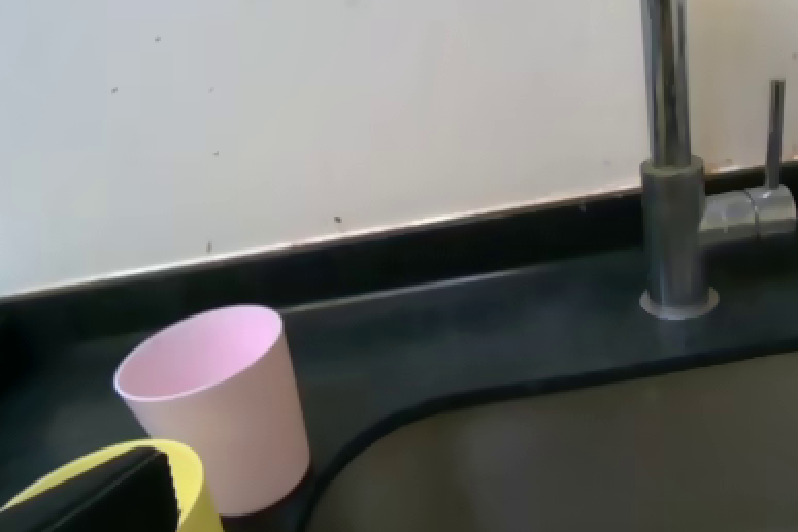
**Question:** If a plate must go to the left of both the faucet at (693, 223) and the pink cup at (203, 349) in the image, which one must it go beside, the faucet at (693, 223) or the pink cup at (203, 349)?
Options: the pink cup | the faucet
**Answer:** the pink cup

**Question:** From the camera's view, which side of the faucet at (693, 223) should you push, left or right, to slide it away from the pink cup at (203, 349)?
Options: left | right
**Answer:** left

